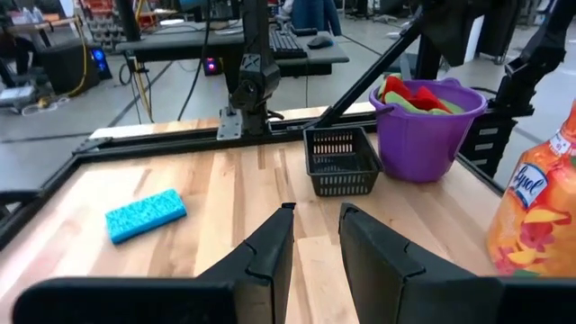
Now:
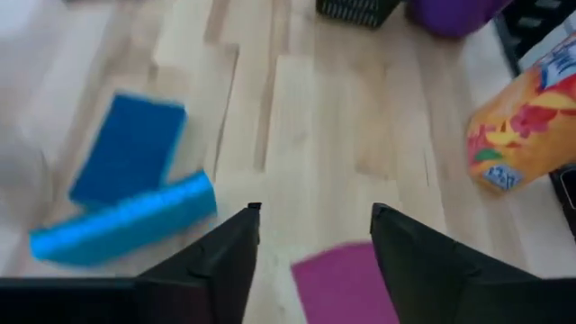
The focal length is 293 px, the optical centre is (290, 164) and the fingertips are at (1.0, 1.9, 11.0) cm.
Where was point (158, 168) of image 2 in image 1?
out of view
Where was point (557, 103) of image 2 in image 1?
[547, 217]
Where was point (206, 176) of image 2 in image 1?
out of view
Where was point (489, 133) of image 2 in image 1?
[510, 254]
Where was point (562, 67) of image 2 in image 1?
[529, 188]
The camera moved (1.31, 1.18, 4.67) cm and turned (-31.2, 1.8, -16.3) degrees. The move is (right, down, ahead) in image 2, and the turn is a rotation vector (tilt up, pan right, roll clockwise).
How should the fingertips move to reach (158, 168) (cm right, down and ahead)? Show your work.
In image 1: out of view, so can't triangulate
Depth ≈ 23.9 cm
Right of the camera = (x - centre x) × depth / focal length = (158 - 290) × 23.9 / 293 = -10.8 cm
Down from the camera = (y - centre y) × depth / focal length = (168 - 164) × 23.9 / 293 = 0.3 cm
Offset = (right, down, depth) - fingertips = (-10.8, 0.3, 23.9) - (1.0, 1.9, 11.0) = (-11.8, -1.6, 12.9) cm
Would the fingertips close on that exact spot? no
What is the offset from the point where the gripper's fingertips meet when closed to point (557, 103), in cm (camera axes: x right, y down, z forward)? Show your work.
In image 1: (547, 217)
Lens distortion: small
Without the rotation = (547, 217) rotated by (31.2, -1.8, 16.3) degrees = (526, 124)
Parallax in x = 526 - 557 = -31 px
Pixels from centre = 526 - 290 = 236 px
Depth = (focal length × move right - pixels from centre × move ahead) / parallax = (293 × 1.31 - 236 × 4.67) / (-31) = (383.83 - 1102.12) / (-31) = -718.29 / (-31) = 23.2 cm
Right of the camera ≈ 21.5 cm
Down from the camera ≈ -4.9 cm
Offset = (right, down, depth) - fingertips = (21.5, -4.9, 23.2) - (1.0, 1.9, 11.0) = (20.5, -6.8, 12.2) cm
Would the fingertips close on that exact spot? no
